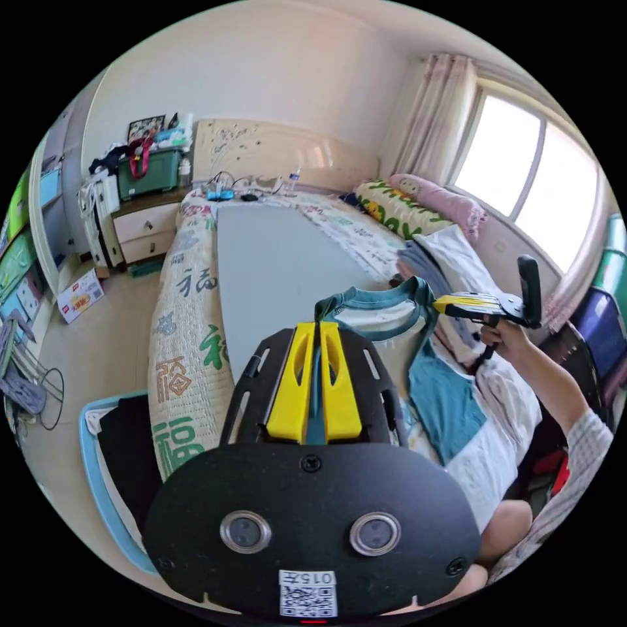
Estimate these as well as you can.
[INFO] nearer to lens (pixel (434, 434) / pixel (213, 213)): pixel (434, 434)
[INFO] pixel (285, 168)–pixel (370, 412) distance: 1.803 m
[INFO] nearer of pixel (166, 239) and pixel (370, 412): pixel (370, 412)
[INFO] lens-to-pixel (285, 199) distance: 1.027 m
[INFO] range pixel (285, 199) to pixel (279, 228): 0.573 m
